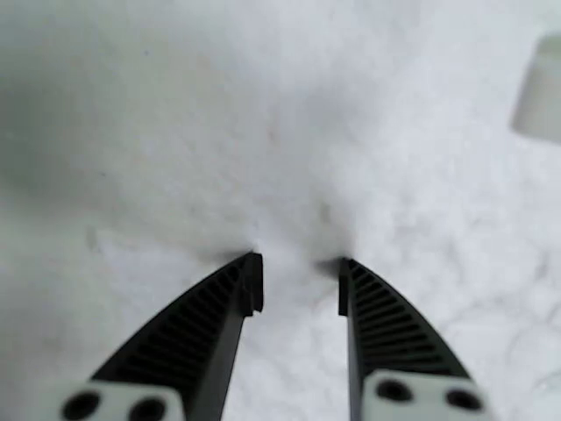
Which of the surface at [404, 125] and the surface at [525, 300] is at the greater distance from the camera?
the surface at [525, 300]
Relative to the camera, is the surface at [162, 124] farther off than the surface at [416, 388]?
yes
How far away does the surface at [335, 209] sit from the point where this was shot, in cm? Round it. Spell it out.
fourteen centimetres
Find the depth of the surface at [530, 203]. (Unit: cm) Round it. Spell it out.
fourteen centimetres
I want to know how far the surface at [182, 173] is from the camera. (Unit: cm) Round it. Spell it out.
thirteen centimetres
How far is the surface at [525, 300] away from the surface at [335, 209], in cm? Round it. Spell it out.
nine centimetres
